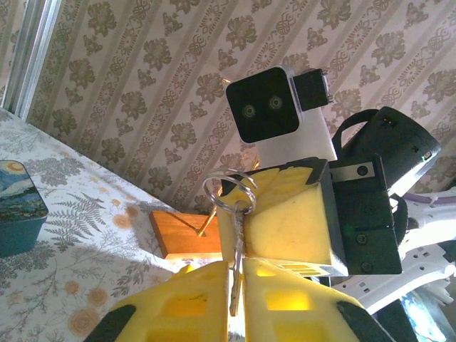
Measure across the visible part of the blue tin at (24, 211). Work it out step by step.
Actual size ≈ 12.9 cm
Endpoints: (24, 167), (24, 251)
Size in the image = 251 - 167 = 84 px
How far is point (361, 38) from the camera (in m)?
0.574
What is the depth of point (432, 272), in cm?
39.8
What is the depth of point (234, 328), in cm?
50.0
